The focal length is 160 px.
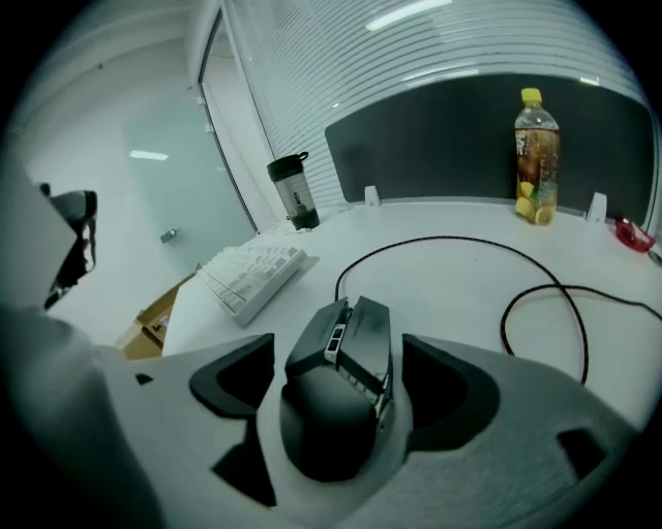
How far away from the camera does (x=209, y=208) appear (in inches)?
48.57

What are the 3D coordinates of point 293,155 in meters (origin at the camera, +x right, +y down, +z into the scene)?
(-0.095, -0.254, 0.329)

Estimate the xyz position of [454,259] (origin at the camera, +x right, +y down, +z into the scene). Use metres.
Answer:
(0.143, -0.001, 0.155)

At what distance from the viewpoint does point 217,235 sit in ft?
4.40

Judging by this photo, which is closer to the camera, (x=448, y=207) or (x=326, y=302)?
(x=326, y=302)

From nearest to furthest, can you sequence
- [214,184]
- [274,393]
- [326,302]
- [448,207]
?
[274,393], [326,302], [448,207], [214,184]

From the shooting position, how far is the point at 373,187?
39.7 centimetres

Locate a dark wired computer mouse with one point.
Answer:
(336,382)

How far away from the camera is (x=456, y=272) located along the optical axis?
140mm

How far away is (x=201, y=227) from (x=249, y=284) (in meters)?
1.60

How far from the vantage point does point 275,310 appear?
0.589 ft

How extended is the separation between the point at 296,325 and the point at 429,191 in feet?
1.26

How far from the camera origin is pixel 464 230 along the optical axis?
19.2 cm

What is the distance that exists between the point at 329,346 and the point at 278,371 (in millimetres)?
68

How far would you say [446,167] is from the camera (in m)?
0.26

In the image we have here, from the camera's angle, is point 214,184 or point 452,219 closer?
point 452,219

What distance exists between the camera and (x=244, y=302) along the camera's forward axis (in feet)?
0.56

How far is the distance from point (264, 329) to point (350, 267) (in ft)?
0.42
